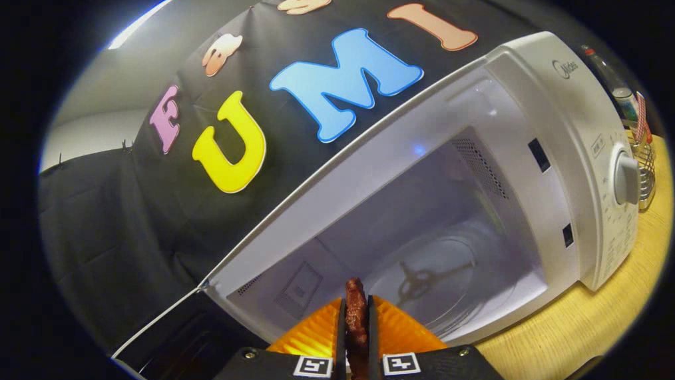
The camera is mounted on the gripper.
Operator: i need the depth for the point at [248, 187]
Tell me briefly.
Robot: Its depth is about 0.613 m.
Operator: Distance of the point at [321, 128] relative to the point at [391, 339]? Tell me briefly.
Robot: Somewhere around 0.529 m.
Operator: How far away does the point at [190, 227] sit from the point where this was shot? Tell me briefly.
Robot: The camera is 0.699 m from the point at [190, 227].
